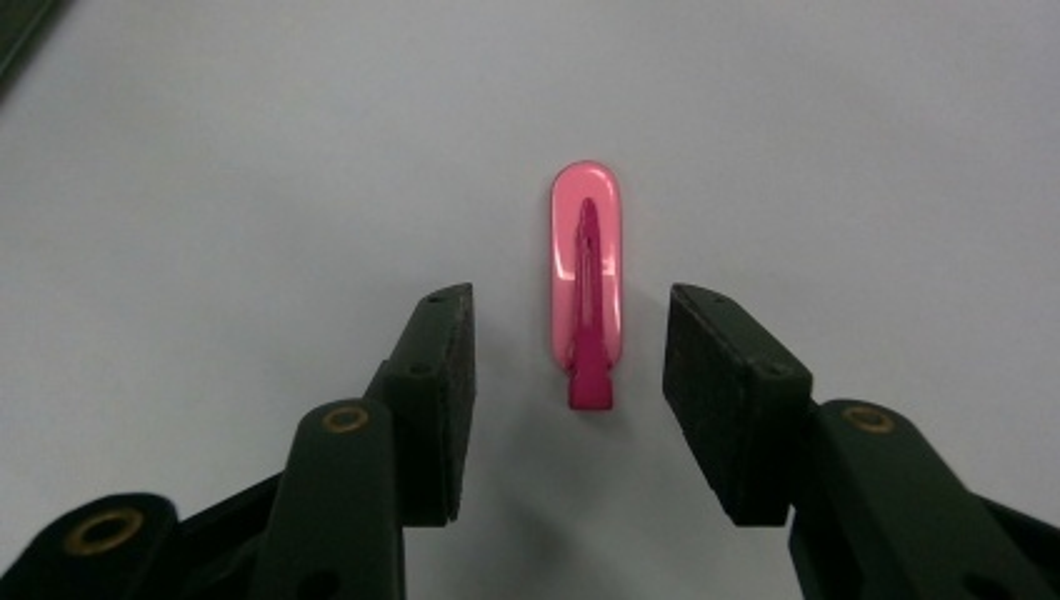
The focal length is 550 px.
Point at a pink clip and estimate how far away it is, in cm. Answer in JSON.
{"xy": [586, 208], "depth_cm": 11.3}
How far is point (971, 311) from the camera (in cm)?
11.8
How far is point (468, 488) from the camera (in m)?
0.118
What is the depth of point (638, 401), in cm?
11.8
